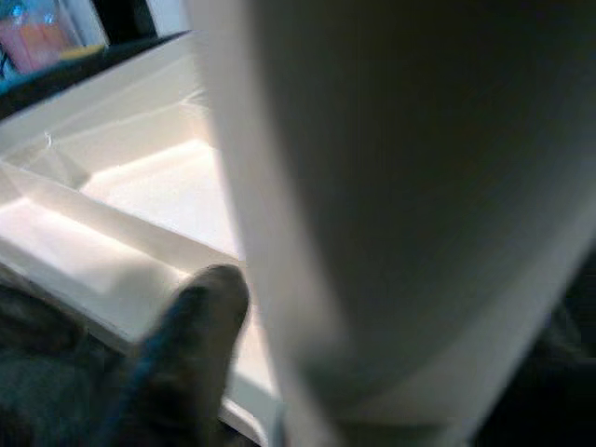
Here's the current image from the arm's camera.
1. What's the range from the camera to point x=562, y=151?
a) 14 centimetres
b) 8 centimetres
b)
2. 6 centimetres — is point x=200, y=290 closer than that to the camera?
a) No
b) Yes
a)
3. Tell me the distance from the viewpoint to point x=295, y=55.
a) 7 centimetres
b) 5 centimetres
a)
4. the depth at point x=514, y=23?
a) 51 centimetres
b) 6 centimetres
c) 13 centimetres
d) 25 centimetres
b)
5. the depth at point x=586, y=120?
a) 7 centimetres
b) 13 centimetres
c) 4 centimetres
a)
